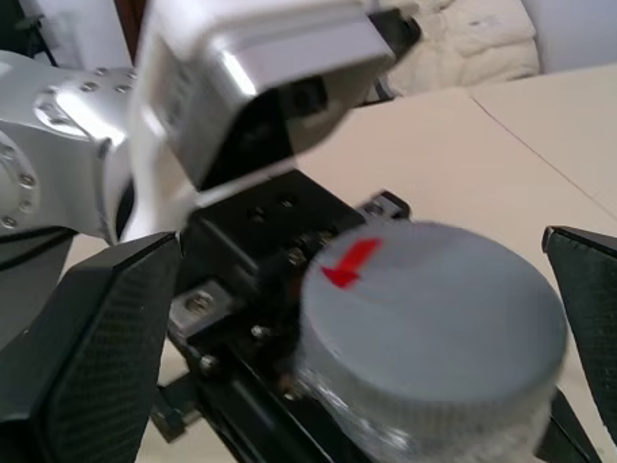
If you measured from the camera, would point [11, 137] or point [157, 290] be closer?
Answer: point [157, 290]
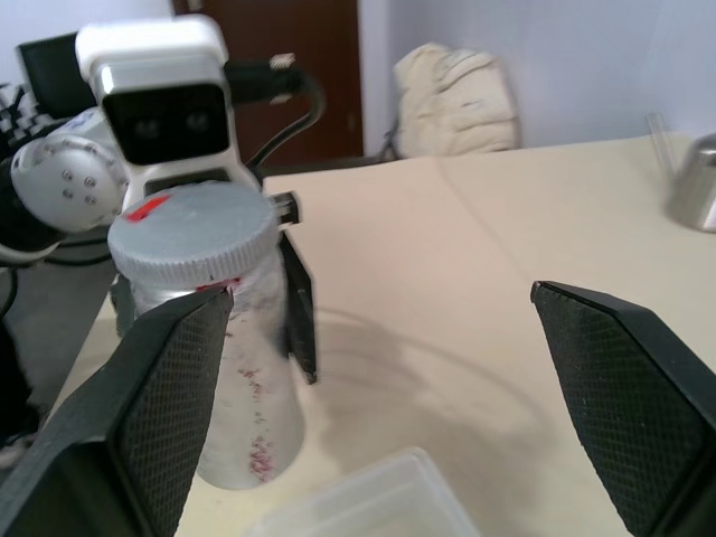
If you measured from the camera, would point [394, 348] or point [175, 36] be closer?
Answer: point [175, 36]
